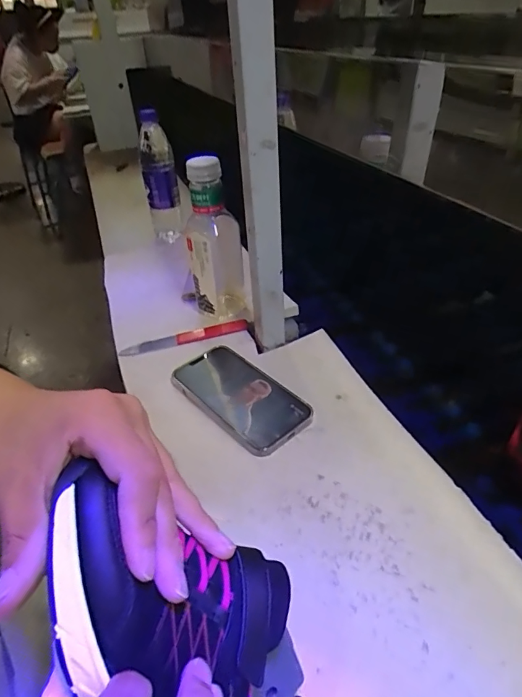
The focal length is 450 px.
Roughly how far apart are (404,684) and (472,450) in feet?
0.95

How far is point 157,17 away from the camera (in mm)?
1982

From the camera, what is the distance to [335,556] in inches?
13.75

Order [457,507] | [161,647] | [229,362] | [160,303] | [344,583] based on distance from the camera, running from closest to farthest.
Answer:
[161,647]
[344,583]
[457,507]
[229,362]
[160,303]

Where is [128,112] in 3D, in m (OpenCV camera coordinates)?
(-0.457, -0.811, 1.541)

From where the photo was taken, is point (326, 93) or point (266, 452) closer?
point (266, 452)

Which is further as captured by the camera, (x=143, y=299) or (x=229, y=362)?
(x=143, y=299)

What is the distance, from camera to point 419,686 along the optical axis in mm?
281

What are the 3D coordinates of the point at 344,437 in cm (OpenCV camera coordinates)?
(8.4, 9.0, 45.2)

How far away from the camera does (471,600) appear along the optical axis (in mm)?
319

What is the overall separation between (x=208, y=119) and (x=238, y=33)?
108.5 centimetres

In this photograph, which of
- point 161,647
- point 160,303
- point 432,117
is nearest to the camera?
point 161,647

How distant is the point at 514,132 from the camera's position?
3.095ft

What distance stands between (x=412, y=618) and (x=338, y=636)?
0.178 ft

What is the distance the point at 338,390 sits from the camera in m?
0.50

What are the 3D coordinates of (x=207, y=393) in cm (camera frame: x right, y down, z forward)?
(-5.9, 4.9, 49.2)

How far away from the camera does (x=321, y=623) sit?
31.2 cm

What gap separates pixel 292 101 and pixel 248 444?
19.06 inches

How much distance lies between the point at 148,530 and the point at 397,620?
20.5cm

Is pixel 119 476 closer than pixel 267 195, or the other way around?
pixel 119 476

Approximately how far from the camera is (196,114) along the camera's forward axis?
1404mm

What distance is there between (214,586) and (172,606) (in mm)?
26

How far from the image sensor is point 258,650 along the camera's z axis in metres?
0.23
